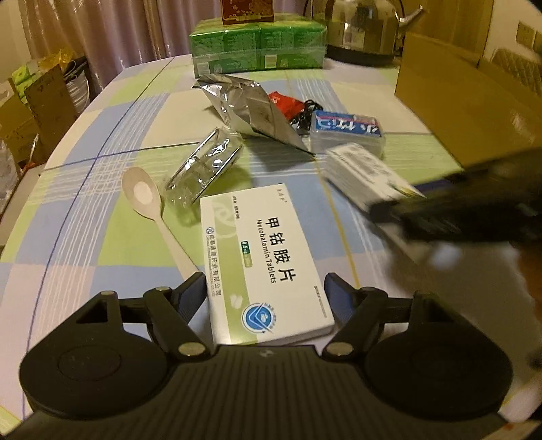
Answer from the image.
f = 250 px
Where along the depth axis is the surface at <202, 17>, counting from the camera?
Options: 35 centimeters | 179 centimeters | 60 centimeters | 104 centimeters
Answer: 104 centimeters
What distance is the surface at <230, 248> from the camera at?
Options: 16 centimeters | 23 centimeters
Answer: 16 centimeters
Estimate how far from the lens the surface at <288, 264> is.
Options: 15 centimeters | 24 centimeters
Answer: 15 centimeters
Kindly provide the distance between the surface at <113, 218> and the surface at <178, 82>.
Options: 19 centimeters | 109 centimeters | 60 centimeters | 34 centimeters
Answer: 34 centimeters
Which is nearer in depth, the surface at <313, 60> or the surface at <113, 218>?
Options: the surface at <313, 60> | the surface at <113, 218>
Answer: the surface at <113, 218>
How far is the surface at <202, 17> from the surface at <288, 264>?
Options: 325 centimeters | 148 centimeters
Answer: 148 centimeters
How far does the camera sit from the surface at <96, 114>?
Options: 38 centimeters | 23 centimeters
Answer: 38 centimeters
